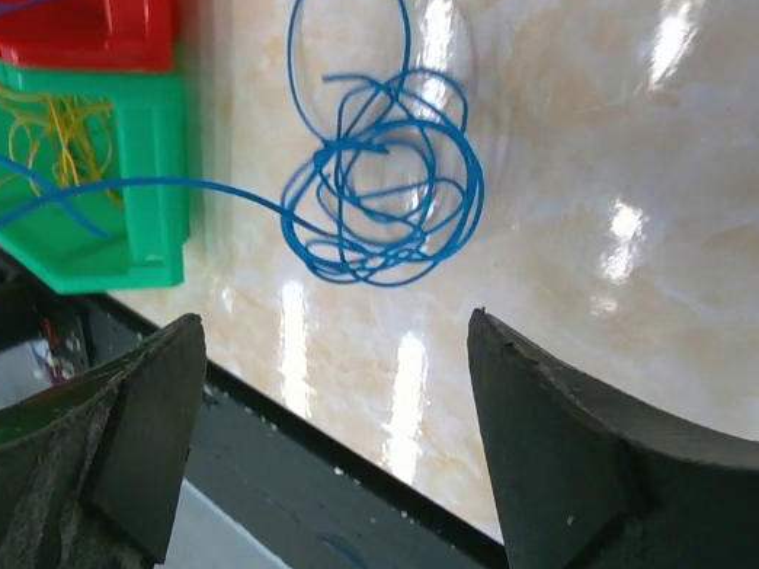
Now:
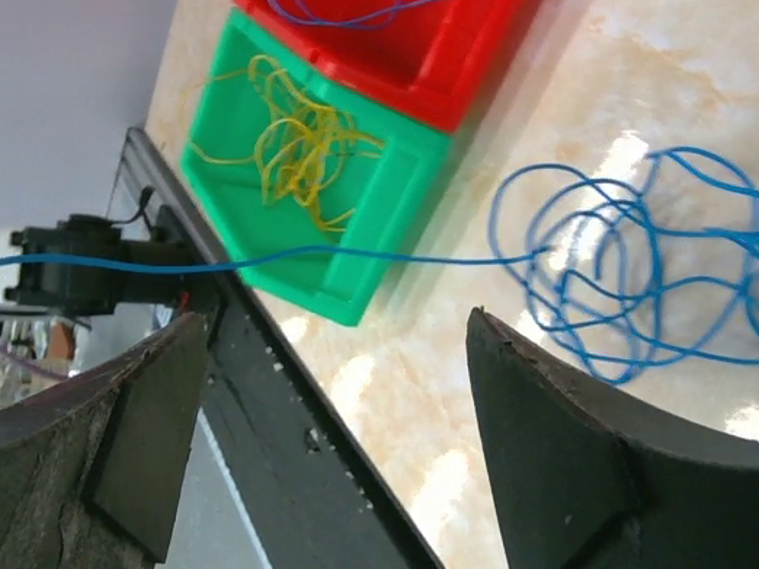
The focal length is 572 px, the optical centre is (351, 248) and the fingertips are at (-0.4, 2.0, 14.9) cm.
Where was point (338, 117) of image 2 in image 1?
[60, 99]
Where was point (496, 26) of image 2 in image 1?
out of view
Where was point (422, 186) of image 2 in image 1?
[169, 132]
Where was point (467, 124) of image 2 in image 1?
[191, 53]
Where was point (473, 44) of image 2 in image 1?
out of view
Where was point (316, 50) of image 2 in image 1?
out of view
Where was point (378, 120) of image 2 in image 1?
[92, 88]
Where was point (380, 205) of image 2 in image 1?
[141, 166]
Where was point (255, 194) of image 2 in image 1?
[40, 203]
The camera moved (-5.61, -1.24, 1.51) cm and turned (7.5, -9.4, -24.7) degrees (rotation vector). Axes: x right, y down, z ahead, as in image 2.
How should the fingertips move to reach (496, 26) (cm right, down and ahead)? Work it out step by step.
Match in image 1: out of view, so can't triangulate
Depth by eye ≈ 25.5 cm
Right of the camera = (x - centre x) × depth / focal length = (496 - 351) × 25.5 / 572 = 6.5 cm
Down from the camera = (y - centre y) × depth / focal length = (26 - 248) × 25.5 / 572 = -9.9 cm
Offset = (right, down, depth) - fingertips = (6.5, -9.9, 25.5) - (-0.4, 2.0, 14.9) = (6.9, -11.9, 10.6) cm
If I closed now, would that point be between the fingertips? no
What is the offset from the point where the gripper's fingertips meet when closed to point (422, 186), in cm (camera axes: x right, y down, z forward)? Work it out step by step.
Match in image 1: (169, 132)
Lens distortion: small
Without the rotation = (169, 132) rotated by (-7.5, 9.4, 24.7) degrees = (314, 166)
Shift in x = 314 - 422 = -108 px
Pixels from centre = 314 - 351 = -37 px
Depth = (focal length × move right - pixels from centre × move ahead) / shift = (572 × (-5.61) - (-37) × 1.51) / (-108) = (-3208.92 - (-55.87)) / (-108) = -3153.05 / (-108) = 29.2 cm
Right of the camera = (x - centre x) × depth / focal length = (422 - 351) × 29.2 / 572 = 3.6 cm
Down from the camera = (y - centre y) × depth / focal length = (186 - 248) × 29.2 / 572 = -3.2 cm
Offset = (right, down, depth) - fingertips = (3.6, -3.2, 29.2) - (-0.4, 2.0, 14.9) = (4.0, -5.2, 14.3) cm
If I closed now, would that point be between the fingertips? no
